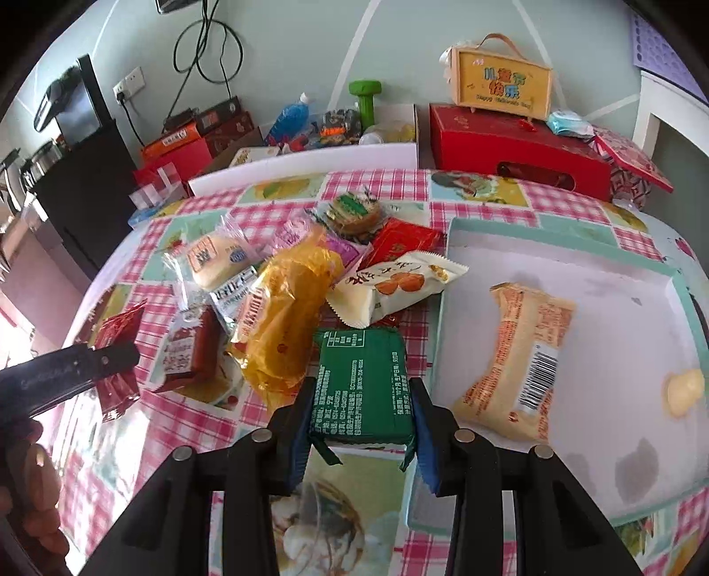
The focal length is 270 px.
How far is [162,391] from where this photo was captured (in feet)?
0.57

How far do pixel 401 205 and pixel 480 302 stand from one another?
142 millimetres

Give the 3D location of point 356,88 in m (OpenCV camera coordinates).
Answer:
(-0.007, -0.474, 0.434)

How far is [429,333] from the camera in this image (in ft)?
0.64

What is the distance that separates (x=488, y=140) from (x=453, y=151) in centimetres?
6.3

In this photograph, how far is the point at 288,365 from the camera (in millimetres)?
154

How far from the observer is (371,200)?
0.26m

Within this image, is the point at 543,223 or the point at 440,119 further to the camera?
the point at 440,119

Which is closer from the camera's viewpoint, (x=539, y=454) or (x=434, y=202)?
(x=539, y=454)

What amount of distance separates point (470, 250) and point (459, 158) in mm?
223

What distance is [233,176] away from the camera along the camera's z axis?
1.257 feet

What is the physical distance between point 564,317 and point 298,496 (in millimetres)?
203

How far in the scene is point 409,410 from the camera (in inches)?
3.91

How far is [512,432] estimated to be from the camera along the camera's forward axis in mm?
124

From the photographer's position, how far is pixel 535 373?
0.410ft

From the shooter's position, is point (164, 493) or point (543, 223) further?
point (543, 223)

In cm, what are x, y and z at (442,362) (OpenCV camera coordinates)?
(5.6, 3.4, 17.6)

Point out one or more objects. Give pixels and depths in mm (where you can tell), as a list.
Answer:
- yellow bag (288, 319): 153 mm
- small pale jelly cup (685, 392)
- cream wrapped cake (521, 359): 129 mm
- green packet (361, 392): 107 mm
